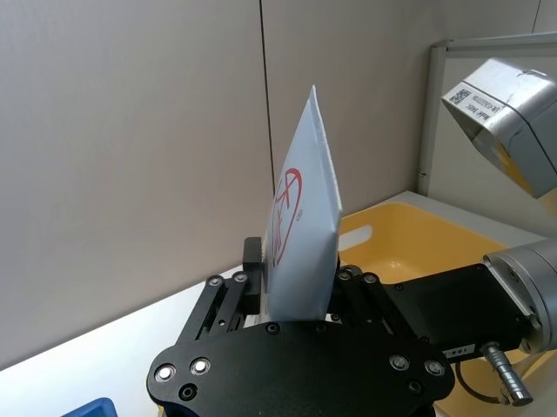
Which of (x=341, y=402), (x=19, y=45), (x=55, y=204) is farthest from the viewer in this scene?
(x=55, y=204)

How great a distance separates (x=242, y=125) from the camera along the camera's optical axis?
1.883ft

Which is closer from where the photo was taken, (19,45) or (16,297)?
(19,45)

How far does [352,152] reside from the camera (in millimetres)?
783

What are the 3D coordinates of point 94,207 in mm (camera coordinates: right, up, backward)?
(-248, 3, -461)

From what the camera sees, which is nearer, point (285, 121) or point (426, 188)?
point (285, 121)

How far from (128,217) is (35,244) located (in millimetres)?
117

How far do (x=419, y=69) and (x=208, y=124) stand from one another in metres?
0.564

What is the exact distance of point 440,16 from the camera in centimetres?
77.9

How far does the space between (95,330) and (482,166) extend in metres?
0.848

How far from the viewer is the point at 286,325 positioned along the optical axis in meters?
0.128

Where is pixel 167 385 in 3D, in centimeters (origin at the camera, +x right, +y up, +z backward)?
(-3.4, -5.4, -10.4)

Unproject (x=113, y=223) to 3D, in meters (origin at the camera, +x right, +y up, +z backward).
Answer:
(-0.234, -0.020, -0.487)

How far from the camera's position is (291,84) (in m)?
0.600

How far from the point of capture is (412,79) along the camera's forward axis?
811 millimetres

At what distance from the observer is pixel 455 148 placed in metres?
0.827

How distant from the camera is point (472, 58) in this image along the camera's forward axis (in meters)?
0.730

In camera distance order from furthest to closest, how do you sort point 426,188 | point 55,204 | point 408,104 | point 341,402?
1. point 426,188
2. point 408,104
3. point 55,204
4. point 341,402

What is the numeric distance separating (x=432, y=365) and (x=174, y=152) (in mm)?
467

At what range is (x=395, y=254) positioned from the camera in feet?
2.122

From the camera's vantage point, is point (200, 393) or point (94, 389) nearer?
point (200, 393)

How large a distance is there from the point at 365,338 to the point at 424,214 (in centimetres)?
50.4

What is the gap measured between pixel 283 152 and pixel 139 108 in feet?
0.916
